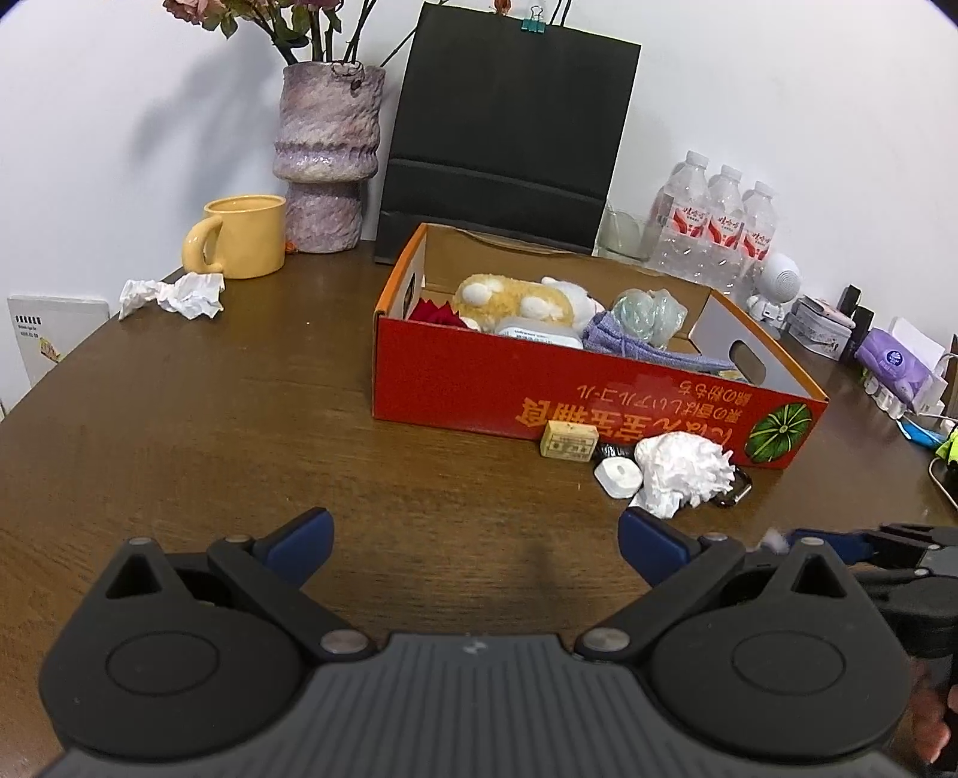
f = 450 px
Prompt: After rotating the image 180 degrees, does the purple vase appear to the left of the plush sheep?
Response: no

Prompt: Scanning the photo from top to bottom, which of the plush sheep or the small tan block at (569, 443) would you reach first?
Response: the plush sheep

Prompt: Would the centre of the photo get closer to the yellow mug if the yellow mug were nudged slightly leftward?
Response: no

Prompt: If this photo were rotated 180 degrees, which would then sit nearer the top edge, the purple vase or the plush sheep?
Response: the plush sheep

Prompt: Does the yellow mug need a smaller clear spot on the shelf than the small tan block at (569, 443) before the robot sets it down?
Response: no

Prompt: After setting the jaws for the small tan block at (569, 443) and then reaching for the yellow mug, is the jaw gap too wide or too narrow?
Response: too narrow

